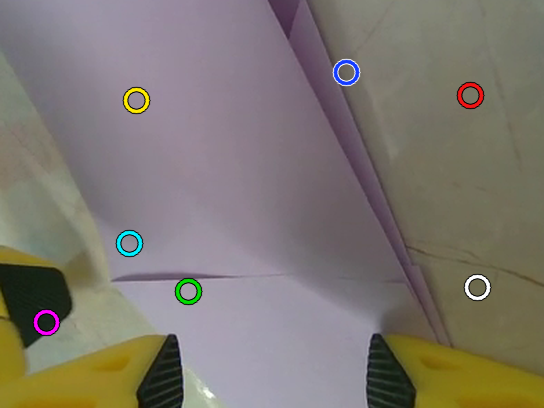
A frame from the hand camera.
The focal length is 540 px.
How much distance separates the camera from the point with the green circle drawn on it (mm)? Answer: Its depth is about 135 mm.
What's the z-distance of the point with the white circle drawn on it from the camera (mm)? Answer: Estimated at 78 mm.
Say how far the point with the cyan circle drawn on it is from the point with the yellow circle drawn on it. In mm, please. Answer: Estimated: 47 mm.
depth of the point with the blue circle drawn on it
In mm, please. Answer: Roughly 79 mm.
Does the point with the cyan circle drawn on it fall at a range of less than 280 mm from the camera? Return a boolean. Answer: True
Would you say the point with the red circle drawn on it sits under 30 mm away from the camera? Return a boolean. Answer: False
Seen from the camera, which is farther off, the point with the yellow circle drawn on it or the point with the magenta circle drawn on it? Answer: I'd go with the point with the magenta circle drawn on it.
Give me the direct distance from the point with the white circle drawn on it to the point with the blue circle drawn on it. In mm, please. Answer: 36 mm or so.
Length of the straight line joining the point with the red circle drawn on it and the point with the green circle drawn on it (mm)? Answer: About 89 mm, straight-line.
